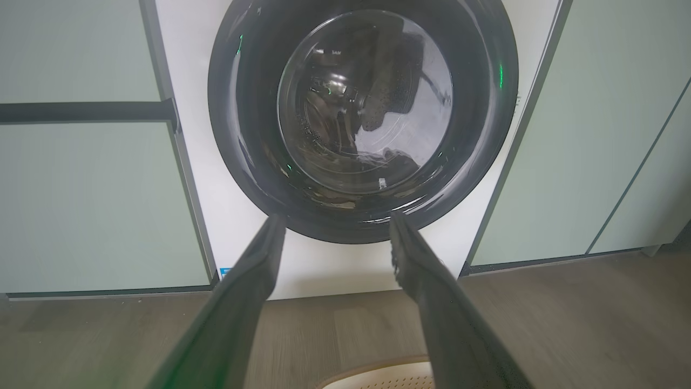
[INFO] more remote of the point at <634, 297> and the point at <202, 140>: point at <634, 297>
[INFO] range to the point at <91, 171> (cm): 43
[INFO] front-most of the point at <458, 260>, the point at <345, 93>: point at <345, 93>
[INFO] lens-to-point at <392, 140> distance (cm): 48
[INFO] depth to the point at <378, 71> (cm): 42
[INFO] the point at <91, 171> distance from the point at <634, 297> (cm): 138
